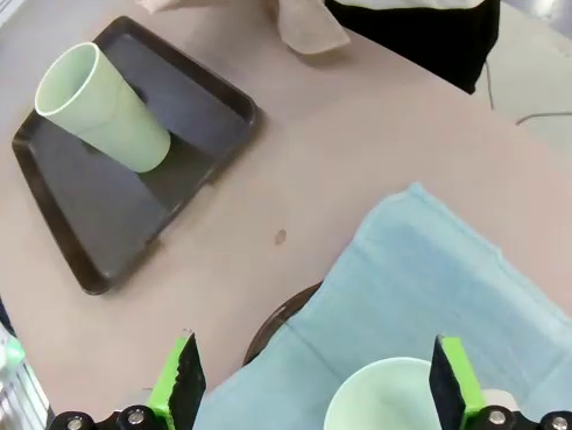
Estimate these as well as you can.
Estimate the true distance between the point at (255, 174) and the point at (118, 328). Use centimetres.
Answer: About 23.0 cm.
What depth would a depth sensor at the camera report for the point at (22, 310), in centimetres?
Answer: About 50.1 cm.
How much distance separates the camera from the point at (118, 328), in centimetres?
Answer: About 43.7 cm.
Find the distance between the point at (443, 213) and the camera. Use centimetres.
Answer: About 35.9 cm.
